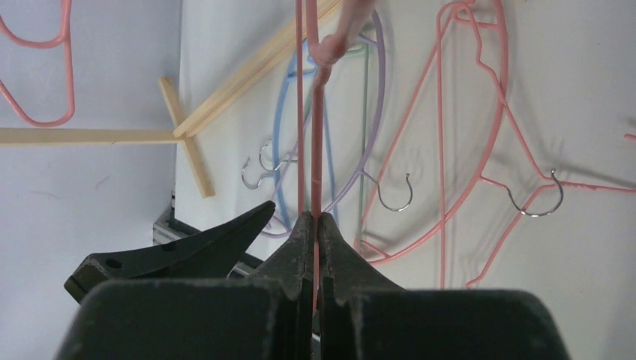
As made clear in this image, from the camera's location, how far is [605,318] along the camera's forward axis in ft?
1.127

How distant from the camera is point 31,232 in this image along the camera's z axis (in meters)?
0.585

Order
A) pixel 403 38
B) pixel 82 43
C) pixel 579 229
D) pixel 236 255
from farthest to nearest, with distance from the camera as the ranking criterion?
pixel 82 43 > pixel 403 38 > pixel 579 229 > pixel 236 255

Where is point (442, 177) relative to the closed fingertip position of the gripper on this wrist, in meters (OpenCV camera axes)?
(0.156, -0.020, 0.262)

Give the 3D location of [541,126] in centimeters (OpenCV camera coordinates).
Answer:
(24.2, -5.9, 35.0)

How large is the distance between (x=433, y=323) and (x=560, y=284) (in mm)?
432

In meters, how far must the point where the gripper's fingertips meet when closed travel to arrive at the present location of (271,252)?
0.461

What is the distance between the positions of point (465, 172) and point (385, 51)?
189 mm

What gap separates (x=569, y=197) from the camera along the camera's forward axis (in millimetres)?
346

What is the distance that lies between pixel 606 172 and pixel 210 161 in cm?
60.1

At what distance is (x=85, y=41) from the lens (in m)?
0.585

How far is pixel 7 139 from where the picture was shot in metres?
0.426

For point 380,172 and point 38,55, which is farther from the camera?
point 38,55

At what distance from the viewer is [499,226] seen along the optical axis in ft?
1.266

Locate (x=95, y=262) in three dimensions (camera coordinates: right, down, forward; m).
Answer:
(-0.099, 0.036, 0.141)

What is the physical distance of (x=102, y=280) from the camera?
0.139 m

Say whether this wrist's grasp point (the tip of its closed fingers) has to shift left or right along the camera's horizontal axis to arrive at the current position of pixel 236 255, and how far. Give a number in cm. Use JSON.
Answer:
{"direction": "left", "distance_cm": 5.7}

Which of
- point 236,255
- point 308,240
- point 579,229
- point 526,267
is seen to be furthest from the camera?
point 526,267

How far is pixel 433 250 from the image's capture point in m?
0.431

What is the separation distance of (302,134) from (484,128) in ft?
0.812

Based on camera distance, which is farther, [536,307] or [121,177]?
[121,177]

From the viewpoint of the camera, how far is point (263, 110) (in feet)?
1.815

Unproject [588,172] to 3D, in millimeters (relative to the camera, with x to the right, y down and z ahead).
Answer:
(280, -8, 334)

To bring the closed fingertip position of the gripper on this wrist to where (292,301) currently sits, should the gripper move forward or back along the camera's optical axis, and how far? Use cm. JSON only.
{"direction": "back", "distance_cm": 10.8}

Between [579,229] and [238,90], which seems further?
[238,90]

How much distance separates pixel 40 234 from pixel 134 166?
208mm

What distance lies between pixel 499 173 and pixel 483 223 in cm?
6.3
